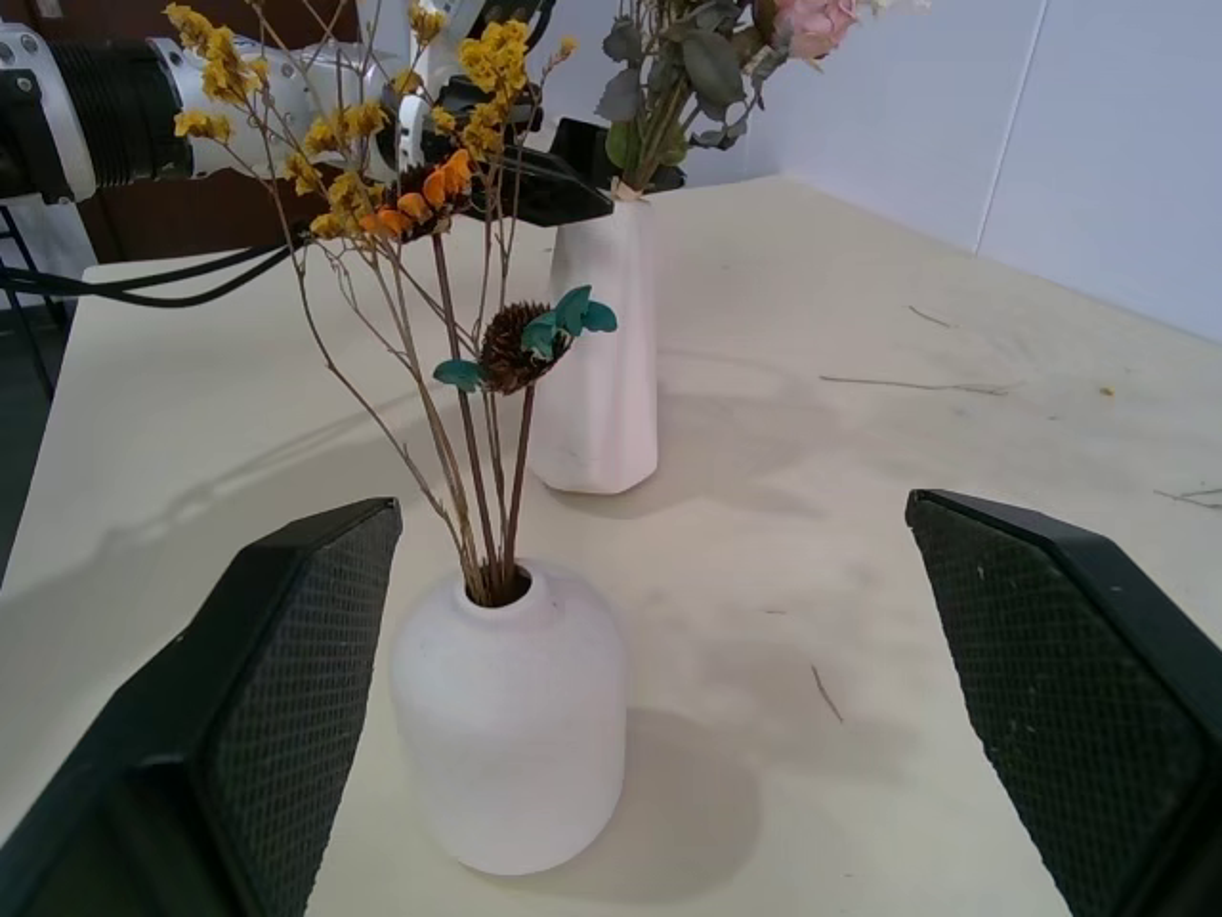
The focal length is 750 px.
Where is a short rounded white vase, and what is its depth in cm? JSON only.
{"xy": [510, 696], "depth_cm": 20.0}
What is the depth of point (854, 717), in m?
0.301
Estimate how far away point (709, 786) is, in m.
0.274
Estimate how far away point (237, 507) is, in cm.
40.3
